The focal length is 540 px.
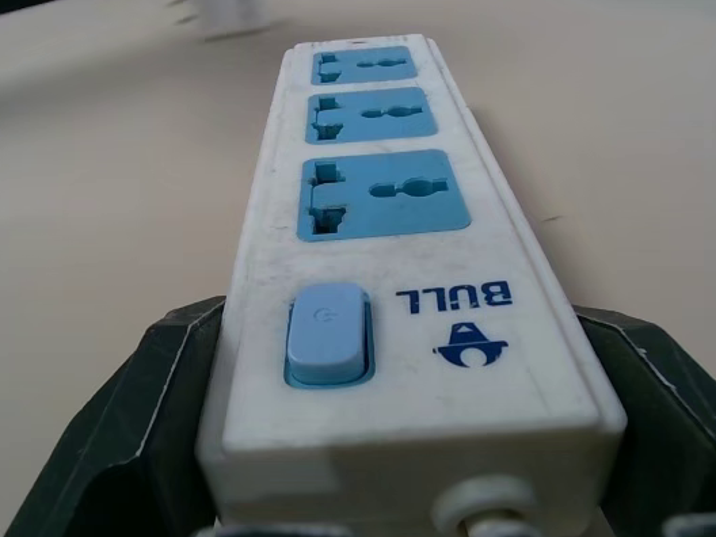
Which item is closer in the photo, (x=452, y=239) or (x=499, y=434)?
(x=499, y=434)

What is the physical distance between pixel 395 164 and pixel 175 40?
30.6cm

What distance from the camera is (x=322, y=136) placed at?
13.5 centimetres

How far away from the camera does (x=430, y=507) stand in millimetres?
69

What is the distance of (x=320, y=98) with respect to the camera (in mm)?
150

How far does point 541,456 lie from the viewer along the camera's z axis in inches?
2.61

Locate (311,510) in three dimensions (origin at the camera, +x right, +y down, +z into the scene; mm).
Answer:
(-6, 31, 68)

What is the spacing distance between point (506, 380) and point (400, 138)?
74 mm

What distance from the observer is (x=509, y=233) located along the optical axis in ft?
0.31

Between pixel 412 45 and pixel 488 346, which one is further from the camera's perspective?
pixel 412 45

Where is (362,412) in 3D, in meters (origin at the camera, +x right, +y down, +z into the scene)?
(0.001, 0.018, 0.068)

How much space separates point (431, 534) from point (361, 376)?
2.3 centimetres

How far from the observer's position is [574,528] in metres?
0.07

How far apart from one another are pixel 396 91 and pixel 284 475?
0.12 metres

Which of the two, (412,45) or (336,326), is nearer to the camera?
(336,326)

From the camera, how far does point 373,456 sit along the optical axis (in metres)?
0.07

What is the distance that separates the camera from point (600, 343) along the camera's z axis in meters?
0.08
